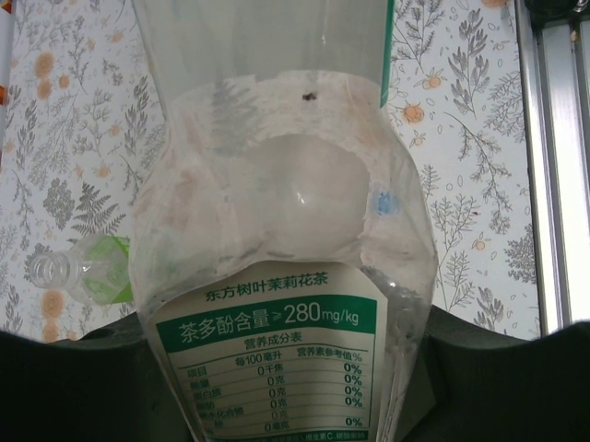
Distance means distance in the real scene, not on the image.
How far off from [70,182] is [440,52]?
0.498m

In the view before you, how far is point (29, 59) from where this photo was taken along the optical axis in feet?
1.838

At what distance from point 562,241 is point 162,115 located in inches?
18.24

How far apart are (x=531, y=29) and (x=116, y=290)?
0.469 meters

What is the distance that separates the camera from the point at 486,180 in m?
0.343

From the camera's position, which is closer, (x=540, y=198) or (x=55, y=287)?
(x=55, y=287)

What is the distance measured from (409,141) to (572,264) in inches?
7.19

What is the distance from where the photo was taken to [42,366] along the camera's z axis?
43 mm

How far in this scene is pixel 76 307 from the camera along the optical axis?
47.5 centimetres

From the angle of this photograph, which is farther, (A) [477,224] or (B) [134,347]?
(A) [477,224]

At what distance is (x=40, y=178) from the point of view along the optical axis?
0.523 meters

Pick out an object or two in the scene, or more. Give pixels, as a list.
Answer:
- green label band (269,324)

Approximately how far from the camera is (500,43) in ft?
1.160

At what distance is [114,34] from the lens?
51.1 cm

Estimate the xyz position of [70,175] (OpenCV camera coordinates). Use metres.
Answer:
(-0.312, -0.065, 0.505)

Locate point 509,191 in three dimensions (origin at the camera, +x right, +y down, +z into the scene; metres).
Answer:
(0.205, -0.029, 0.336)

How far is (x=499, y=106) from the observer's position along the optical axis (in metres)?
0.347

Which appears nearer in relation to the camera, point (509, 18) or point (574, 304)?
point (574, 304)
